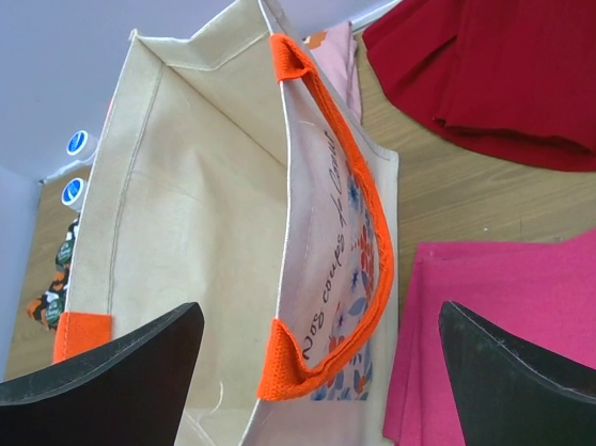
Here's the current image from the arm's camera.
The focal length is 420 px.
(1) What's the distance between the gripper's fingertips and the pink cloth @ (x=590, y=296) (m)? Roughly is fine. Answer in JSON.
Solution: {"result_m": 0.30}
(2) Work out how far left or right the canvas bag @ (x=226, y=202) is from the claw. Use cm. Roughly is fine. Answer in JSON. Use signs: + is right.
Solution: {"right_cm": -10}
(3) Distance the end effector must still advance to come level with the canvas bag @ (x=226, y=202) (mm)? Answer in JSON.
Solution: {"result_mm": 240}
